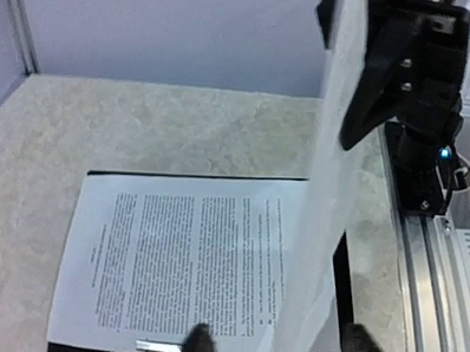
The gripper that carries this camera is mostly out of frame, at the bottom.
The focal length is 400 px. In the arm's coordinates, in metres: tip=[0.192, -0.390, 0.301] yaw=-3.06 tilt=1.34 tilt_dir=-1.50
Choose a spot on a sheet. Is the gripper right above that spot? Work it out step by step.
Sheet: pixel (334, 154)
Spot straight below the gripper: below the image
Error right in the image ≈ 0.033 m
Error up in the image ≈ 0.125 m
Image right, in the arm's axes = (cos(yaw), sin(yaw)) = (cos(-3.06), sin(-3.06)) = (-0.997, -0.082)
Image up, in the arm's axes = (-sin(yaw), cos(yaw)) = (0.082, -0.997)
Move = error right × image right + error up × image up = 0.033 × (-0.997, -0.082) + 0.125 × (0.082, -0.997) = (-0.023, -0.127) m
Target = tip + move = (0.192, -0.390) + (-0.023, -0.127) = (0.169, -0.517) m
Length of the move = √((-0.023)² + (-0.127)²) = 0.129 m
Lined up (within 0.02 m)? 0.129 ≥ 0.02, so no
